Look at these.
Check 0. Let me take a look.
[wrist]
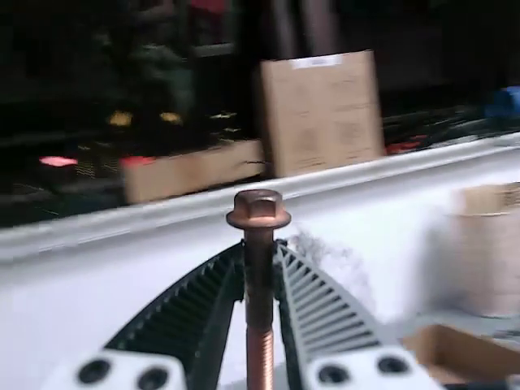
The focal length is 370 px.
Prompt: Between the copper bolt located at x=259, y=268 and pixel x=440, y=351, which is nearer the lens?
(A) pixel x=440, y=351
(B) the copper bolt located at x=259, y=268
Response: B

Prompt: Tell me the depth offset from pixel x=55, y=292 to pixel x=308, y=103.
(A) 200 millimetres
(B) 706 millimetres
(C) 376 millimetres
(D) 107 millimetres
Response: D

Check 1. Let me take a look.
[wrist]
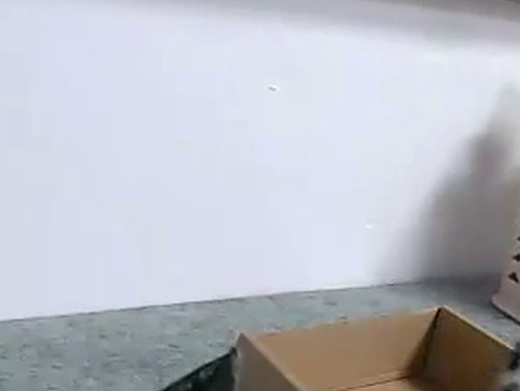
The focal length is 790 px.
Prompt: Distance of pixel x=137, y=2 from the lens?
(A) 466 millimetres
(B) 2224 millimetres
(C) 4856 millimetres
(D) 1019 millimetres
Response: A

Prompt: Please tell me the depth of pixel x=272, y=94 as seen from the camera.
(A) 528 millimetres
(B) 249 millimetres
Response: A

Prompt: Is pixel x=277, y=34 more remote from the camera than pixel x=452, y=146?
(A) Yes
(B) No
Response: B

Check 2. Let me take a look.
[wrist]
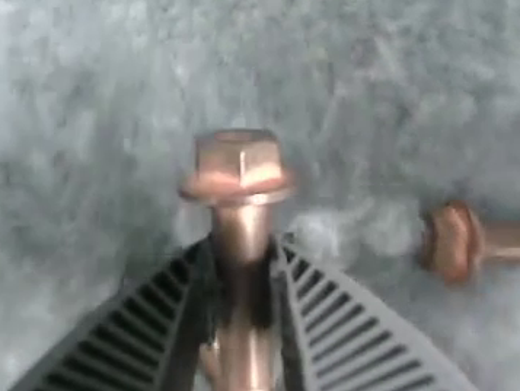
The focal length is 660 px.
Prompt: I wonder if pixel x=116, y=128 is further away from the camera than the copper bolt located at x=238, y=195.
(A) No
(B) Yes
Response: B

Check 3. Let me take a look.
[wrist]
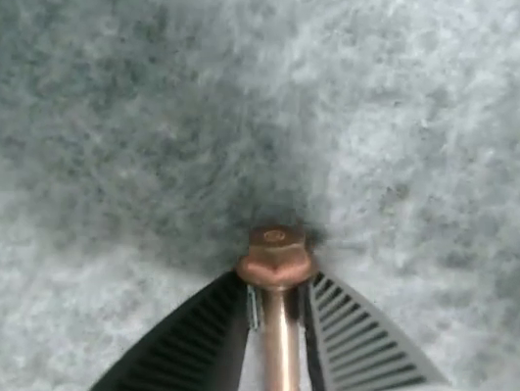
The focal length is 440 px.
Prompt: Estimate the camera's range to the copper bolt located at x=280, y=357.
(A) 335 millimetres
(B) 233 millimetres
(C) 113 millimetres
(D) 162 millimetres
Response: C

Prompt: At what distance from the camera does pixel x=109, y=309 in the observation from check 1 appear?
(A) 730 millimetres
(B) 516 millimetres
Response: B

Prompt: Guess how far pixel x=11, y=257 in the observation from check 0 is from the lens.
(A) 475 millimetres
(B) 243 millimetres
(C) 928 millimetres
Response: A

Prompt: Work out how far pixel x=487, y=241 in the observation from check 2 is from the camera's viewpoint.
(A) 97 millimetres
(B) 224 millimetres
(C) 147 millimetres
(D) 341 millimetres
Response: C

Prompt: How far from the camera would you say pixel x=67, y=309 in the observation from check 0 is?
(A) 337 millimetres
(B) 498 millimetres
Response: B

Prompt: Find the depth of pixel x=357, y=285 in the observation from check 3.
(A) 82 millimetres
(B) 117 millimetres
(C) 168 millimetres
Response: B

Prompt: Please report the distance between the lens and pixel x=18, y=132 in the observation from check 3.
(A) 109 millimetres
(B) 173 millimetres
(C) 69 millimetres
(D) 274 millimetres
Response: A

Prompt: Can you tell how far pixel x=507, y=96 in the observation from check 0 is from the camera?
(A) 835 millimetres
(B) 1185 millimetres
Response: A

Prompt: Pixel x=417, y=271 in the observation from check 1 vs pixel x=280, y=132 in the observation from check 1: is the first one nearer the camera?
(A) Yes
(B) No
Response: B

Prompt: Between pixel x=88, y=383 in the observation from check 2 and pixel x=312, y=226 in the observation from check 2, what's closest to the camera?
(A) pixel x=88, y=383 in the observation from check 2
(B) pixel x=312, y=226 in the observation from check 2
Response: A

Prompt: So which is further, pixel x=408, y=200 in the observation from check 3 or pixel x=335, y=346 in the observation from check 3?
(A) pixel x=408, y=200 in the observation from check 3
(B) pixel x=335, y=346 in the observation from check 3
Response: A

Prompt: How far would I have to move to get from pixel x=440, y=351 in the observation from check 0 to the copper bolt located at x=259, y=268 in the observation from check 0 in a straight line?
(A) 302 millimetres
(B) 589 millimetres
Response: B

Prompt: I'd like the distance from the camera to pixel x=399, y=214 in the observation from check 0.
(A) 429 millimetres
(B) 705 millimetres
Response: B

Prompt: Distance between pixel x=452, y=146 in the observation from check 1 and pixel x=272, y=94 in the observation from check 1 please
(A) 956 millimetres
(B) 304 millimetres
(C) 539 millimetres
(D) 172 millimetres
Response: D

